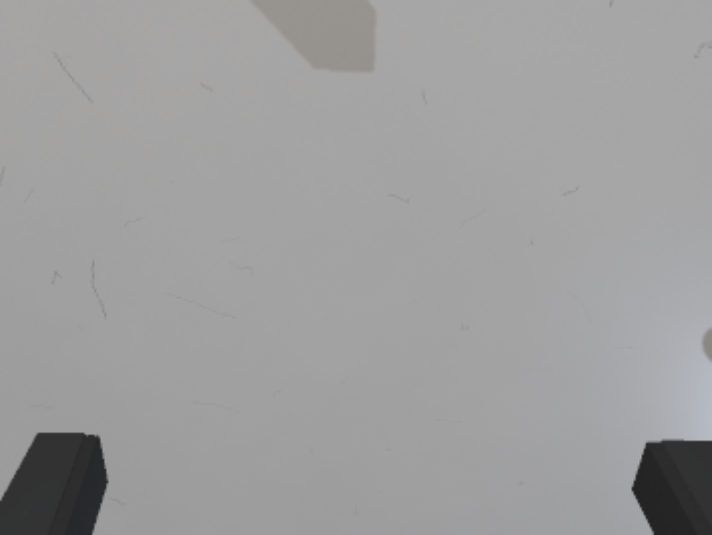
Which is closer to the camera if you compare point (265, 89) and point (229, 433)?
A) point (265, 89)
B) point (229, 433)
A) point (265, 89)
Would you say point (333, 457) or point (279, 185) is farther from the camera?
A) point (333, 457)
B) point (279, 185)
A) point (333, 457)
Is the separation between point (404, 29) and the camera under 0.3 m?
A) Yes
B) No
A) Yes
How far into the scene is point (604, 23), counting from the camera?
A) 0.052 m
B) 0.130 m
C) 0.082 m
B) 0.130 m
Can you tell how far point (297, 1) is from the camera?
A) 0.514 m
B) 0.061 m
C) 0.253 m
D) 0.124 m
D) 0.124 m
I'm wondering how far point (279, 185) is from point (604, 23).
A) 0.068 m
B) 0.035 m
A) 0.068 m
